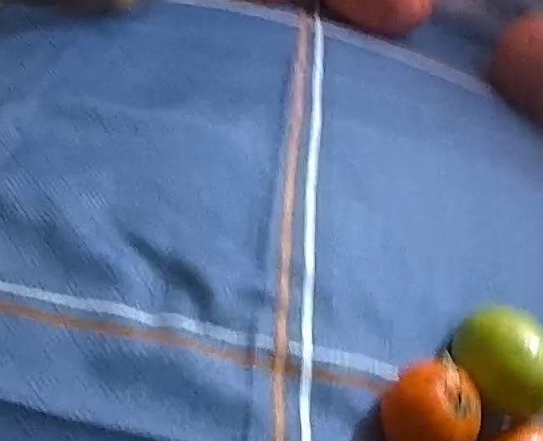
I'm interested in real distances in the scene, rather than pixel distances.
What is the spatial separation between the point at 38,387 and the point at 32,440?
18mm

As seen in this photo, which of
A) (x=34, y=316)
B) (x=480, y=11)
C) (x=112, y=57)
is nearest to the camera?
(x=34, y=316)

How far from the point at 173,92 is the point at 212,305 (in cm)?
11.7

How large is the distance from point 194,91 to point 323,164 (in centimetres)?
7.2

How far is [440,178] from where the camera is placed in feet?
0.840

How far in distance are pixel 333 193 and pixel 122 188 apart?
0.091 m

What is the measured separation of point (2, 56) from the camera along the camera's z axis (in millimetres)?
238

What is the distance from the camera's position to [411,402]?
15.3cm

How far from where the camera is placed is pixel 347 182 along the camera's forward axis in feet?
0.770

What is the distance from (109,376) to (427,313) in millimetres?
128

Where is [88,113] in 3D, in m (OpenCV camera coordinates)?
(-0.081, -0.053, 0.223)

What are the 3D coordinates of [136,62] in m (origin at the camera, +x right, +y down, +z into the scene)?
(-0.066, -0.085, 0.252)

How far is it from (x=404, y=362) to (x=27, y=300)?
0.141 m

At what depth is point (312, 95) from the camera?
0.267 meters

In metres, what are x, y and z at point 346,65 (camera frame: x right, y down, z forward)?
(0.044, -0.094, 0.294)

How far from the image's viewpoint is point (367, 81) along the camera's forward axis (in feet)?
0.953

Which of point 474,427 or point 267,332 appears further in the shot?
point 267,332

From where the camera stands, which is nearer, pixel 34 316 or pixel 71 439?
pixel 71 439

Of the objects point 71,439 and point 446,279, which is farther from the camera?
point 446,279

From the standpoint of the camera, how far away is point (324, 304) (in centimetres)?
19.2

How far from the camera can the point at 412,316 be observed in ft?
0.657

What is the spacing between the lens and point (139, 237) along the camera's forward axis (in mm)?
188

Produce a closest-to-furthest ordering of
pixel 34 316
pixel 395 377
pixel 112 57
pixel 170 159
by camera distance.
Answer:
1. pixel 34 316
2. pixel 395 377
3. pixel 170 159
4. pixel 112 57
